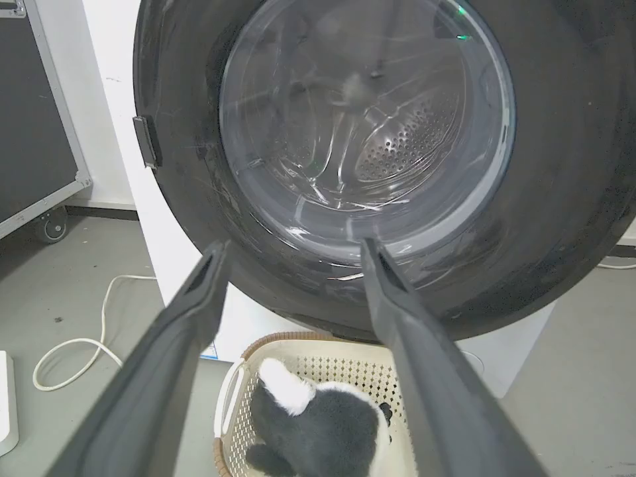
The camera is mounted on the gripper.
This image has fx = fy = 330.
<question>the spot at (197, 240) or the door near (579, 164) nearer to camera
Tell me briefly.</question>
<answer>The door near (579, 164).</answer>
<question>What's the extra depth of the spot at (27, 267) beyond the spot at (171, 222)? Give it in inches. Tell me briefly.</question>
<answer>18.8in.</answer>
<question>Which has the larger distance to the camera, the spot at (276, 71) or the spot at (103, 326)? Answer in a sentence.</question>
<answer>It would be the spot at (103, 326).</answer>
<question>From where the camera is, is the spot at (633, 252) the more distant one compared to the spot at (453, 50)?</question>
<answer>Yes</answer>
